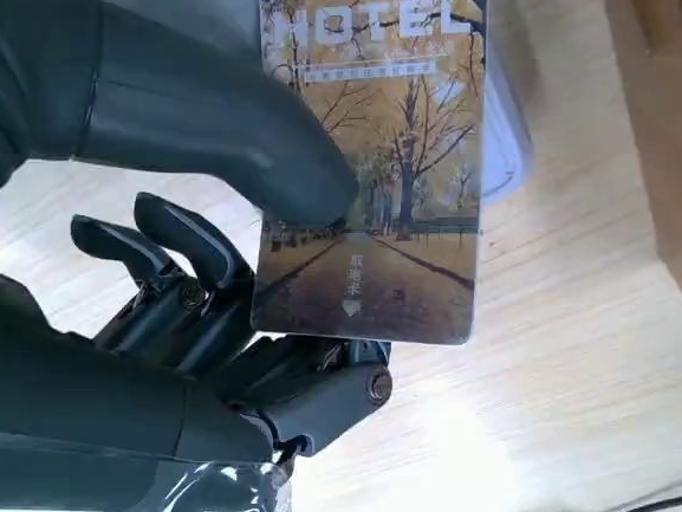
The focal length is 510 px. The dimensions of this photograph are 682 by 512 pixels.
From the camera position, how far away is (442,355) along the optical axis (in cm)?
26.8

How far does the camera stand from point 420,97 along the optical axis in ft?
0.40

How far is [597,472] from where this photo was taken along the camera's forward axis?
1.109ft

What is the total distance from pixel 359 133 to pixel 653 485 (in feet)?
1.17

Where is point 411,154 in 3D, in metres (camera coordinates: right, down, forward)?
(0.017, -0.024, 0.121)

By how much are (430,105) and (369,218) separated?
0.03 meters

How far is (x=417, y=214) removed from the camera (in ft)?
0.39

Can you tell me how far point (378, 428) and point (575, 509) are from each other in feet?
0.59

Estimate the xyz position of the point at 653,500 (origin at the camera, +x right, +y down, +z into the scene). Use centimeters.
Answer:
(22.4, 17.6, 35.7)

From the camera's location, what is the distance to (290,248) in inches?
5.11

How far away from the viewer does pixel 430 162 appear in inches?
4.72

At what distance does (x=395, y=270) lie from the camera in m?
0.12

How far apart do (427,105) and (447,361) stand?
0.588 ft

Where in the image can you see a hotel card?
(380,161)

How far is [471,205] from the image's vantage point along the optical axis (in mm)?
116
